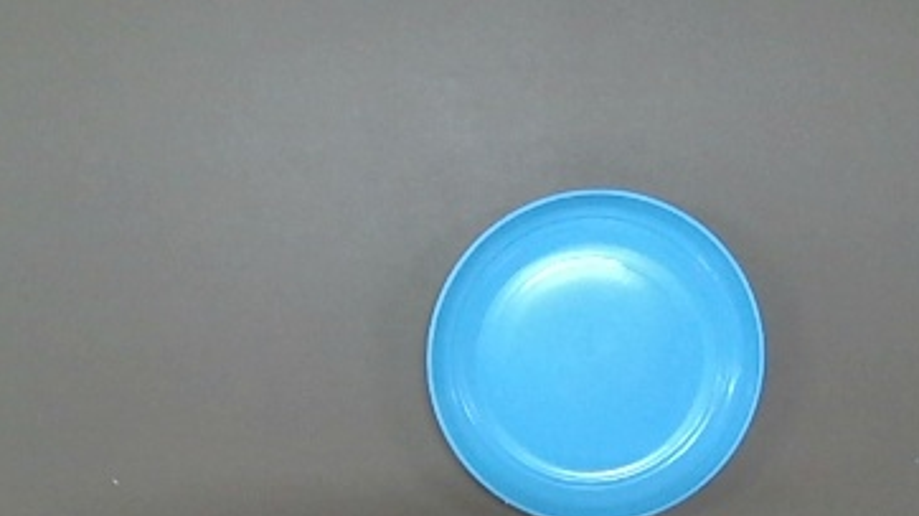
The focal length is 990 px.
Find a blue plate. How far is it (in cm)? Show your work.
Location: (592, 339)
Opposite edges: (427, 358), (762, 358)
Apparent size = 762 − 427 = 335 px
True size ≈ 19.6 cm
Distance = focal length × true size ÷ apparent size = 990 × 19.6 ÷ 335 = 57.9 cm
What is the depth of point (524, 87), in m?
0.584
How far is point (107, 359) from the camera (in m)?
0.600
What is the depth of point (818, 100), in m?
0.584
